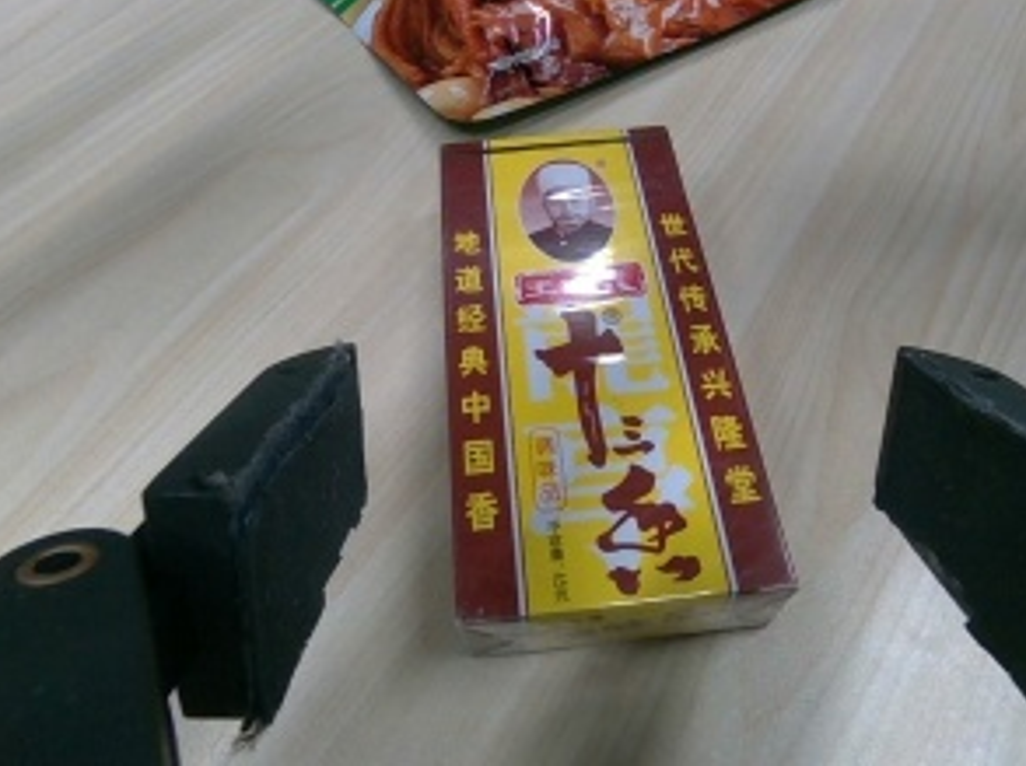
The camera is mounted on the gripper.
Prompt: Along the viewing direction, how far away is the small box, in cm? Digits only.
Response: 15.1

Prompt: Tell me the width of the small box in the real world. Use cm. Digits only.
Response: 5.7

